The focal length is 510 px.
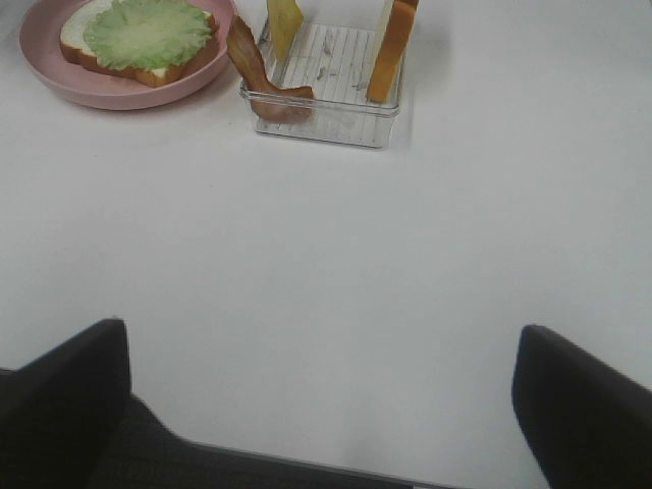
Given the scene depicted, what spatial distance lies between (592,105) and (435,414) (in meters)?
0.338

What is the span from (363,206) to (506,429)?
0.617 feet

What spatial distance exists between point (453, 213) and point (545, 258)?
0.246ft

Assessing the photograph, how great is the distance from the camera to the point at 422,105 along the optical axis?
1.574ft

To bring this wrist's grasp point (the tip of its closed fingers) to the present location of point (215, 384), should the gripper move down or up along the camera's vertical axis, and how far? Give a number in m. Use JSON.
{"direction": "down", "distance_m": 0.070}

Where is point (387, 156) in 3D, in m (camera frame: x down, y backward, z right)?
(-0.061, -0.442, 0.053)

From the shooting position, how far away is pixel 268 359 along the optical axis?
337mm

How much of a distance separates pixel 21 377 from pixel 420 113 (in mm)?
431

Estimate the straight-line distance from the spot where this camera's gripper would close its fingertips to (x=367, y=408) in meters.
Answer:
0.218

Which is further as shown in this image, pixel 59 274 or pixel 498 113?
pixel 498 113

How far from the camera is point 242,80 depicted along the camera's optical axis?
1.375 feet

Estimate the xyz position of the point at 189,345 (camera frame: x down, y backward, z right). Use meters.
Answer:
(0.080, -0.341, -0.091)

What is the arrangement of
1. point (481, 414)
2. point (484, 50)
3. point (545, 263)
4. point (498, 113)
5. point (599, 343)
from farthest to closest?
point (484, 50)
point (498, 113)
point (545, 263)
point (599, 343)
point (481, 414)

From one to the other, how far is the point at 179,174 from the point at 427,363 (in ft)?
0.810

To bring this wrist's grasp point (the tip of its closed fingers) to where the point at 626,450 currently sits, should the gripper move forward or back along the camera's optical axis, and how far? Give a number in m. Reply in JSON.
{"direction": "back", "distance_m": 0.037}

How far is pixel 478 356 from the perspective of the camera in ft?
1.120

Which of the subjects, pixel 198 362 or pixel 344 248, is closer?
pixel 198 362

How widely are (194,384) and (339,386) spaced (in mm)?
93

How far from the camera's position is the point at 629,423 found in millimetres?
82

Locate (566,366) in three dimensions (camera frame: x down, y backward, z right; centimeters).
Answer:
(2.7, -10.0, 4.7)

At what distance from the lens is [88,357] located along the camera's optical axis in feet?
0.322

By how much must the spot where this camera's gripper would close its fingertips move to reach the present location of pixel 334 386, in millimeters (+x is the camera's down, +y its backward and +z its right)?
(72, -208, 5)

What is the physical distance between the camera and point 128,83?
1.568ft

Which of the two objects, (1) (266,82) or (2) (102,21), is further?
(2) (102,21)

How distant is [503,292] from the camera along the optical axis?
36.9 centimetres

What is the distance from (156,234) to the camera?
390mm

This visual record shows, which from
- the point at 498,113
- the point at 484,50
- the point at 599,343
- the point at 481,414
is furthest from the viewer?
the point at 484,50
